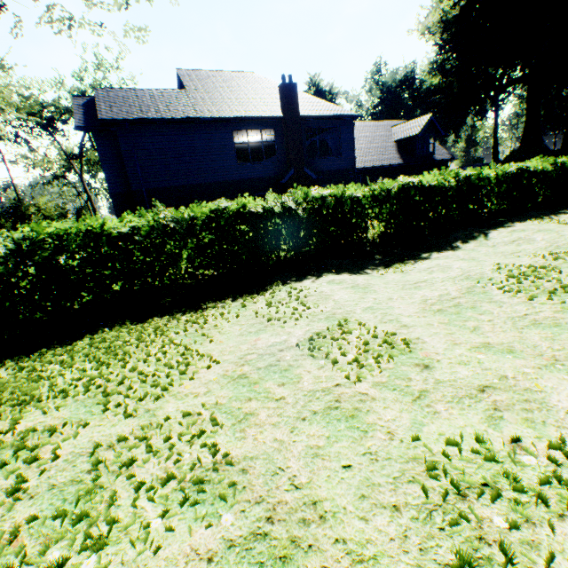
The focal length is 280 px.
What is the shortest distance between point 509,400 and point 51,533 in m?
4.37

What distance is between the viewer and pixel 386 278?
7.88m

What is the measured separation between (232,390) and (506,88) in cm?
5978

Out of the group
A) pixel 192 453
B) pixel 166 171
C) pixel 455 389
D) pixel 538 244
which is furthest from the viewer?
pixel 166 171

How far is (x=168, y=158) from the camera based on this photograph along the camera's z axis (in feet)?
52.6

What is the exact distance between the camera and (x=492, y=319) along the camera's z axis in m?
4.97

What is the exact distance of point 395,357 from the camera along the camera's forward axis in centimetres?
394

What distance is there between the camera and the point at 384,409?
3057 millimetres

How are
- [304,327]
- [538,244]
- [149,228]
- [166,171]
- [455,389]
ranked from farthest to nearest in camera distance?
[166,171], [538,244], [149,228], [304,327], [455,389]

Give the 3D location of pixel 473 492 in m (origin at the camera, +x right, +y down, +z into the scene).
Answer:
(1.44, 1.58, 2.15)

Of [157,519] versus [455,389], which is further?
[455,389]

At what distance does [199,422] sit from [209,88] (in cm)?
2133

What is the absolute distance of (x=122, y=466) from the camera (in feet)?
9.23

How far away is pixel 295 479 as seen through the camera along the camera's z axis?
245 cm

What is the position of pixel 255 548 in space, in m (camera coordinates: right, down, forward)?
(-0.20, 1.87, 2.01)

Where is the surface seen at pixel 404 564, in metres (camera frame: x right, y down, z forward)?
(0.77, 1.78, 1.81)

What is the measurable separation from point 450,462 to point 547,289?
5.30 m

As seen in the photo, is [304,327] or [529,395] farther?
[304,327]

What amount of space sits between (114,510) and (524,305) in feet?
22.3

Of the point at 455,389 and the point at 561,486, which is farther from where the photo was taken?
the point at 455,389

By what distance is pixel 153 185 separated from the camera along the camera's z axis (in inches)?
631

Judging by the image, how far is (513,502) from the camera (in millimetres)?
2049

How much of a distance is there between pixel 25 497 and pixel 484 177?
638 inches
